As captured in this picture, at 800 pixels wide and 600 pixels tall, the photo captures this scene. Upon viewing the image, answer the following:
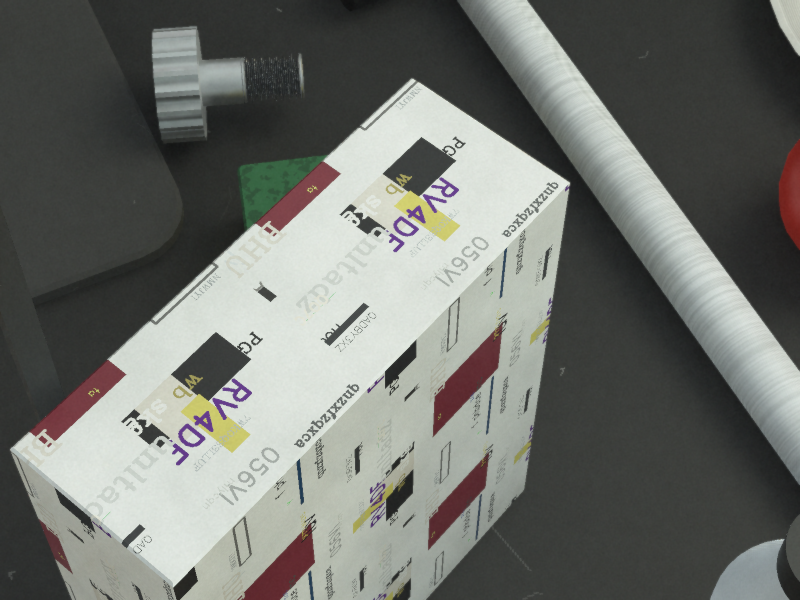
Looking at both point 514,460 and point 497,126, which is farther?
point 497,126

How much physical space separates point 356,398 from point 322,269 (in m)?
0.041

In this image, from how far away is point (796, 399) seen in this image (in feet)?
2.142

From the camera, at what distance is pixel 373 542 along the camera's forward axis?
54.0cm

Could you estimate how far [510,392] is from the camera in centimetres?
56.6

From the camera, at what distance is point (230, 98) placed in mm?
728

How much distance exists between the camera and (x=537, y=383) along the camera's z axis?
586 mm

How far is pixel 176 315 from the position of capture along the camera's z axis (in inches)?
18.30

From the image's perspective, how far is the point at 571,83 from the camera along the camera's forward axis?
73.2 centimetres

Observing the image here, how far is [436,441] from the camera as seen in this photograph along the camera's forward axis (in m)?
0.531

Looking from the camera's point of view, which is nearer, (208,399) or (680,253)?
(208,399)

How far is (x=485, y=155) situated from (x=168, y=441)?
0.407ft

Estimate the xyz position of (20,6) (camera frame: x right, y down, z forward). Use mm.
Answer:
(-169, -131, 774)

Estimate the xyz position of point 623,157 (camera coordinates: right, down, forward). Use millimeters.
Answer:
(92, -59, 712)

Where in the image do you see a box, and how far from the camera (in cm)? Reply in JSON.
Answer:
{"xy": [321, 384], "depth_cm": 45.4}

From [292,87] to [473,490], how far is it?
21.5cm

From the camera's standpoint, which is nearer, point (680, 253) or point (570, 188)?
point (680, 253)

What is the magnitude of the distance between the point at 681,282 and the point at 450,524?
0.151m
